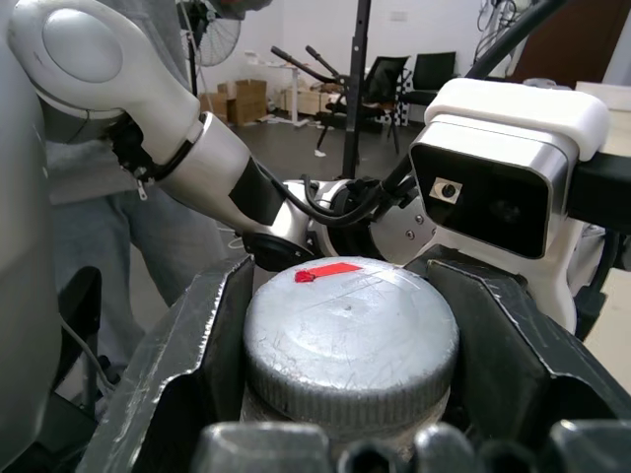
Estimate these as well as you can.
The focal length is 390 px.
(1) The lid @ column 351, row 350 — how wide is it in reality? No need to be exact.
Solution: 4 cm
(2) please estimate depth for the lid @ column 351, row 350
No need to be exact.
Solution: 7 cm
